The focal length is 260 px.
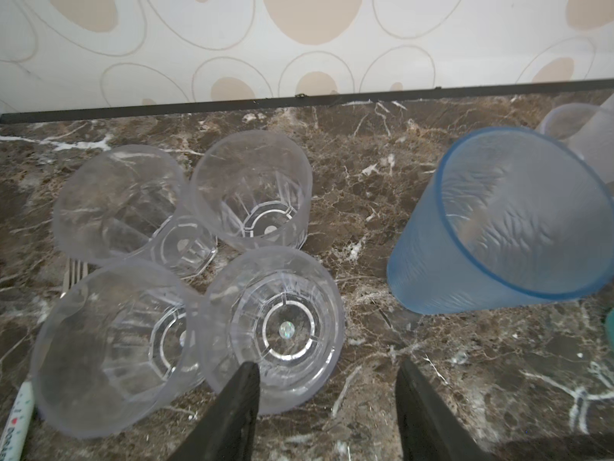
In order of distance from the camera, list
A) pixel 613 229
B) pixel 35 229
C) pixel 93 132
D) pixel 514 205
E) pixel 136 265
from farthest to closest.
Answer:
pixel 93 132 → pixel 35 229 → pixel 136 265 → pixel 514 205 → pixel 613 229

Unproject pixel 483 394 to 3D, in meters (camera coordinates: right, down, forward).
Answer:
(0.146, 0.126, 0.202)

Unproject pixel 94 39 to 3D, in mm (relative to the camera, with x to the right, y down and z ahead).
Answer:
(-227, -193, 297)

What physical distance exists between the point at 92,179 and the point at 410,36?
13.76 inches

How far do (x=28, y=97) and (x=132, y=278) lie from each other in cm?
34.1

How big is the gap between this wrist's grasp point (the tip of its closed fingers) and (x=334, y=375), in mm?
138

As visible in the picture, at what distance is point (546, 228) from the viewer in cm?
13.2

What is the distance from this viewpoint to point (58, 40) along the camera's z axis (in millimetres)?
298

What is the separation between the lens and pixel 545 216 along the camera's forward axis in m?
0.132

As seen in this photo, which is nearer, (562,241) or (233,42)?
(562,241)

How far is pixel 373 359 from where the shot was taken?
0.713 ft

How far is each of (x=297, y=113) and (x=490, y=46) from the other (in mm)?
258

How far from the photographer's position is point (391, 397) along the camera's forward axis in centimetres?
20.6

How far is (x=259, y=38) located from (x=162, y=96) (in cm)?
15.2

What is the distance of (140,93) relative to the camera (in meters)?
0.353

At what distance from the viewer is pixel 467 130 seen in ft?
0.979

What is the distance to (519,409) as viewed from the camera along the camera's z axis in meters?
0.196

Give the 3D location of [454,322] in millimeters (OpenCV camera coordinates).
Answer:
(134, 78, 223)

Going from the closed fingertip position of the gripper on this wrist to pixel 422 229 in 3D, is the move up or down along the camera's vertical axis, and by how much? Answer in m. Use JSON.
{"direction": "up", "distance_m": 0.051}

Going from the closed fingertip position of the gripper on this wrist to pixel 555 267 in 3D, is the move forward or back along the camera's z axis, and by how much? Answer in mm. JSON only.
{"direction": "forward", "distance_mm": 30}

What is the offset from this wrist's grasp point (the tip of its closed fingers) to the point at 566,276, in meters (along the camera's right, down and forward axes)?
(0.116, -0.031, 0.018)

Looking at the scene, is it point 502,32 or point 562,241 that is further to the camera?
point 502,32

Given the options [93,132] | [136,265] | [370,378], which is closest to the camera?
[136,265]

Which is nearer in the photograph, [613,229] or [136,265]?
[613,229]

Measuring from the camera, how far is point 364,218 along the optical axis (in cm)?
26.6

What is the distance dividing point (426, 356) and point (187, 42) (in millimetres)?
391

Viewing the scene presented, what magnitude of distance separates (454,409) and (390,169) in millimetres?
218
